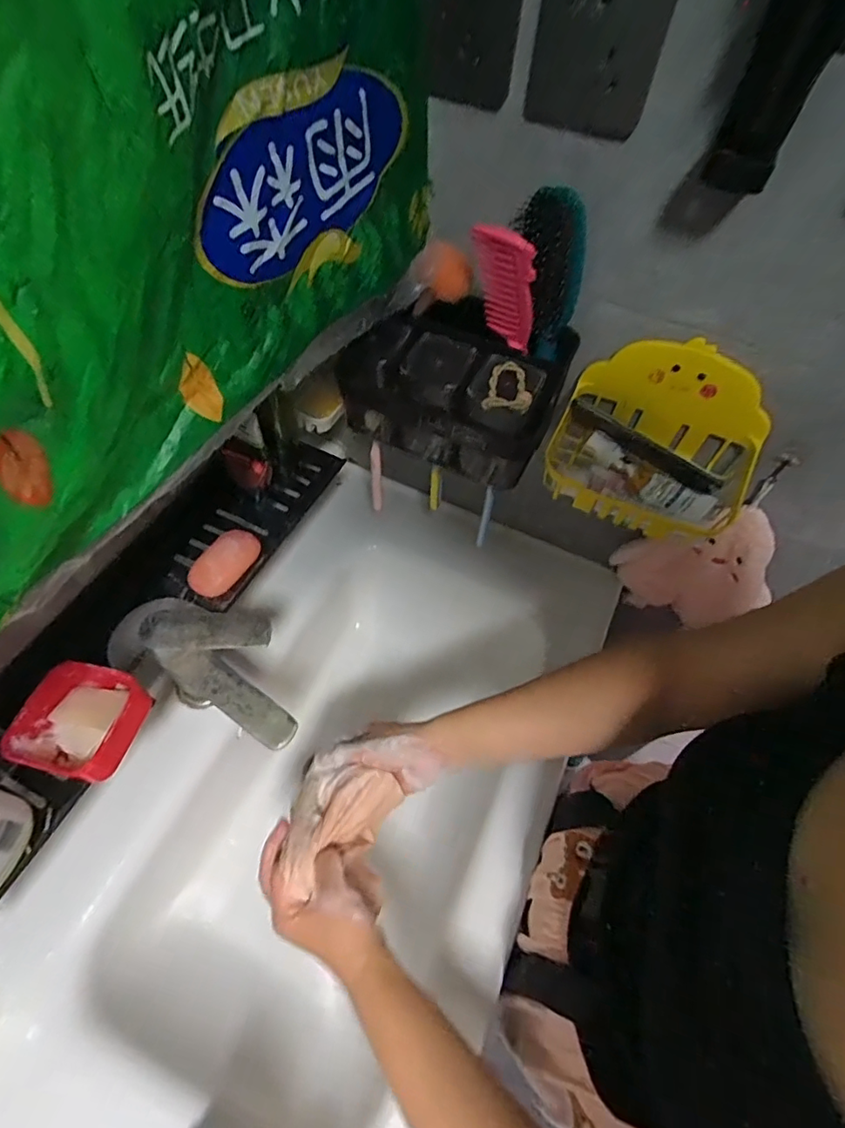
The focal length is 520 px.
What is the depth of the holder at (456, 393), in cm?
55.2
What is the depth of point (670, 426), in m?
0.456
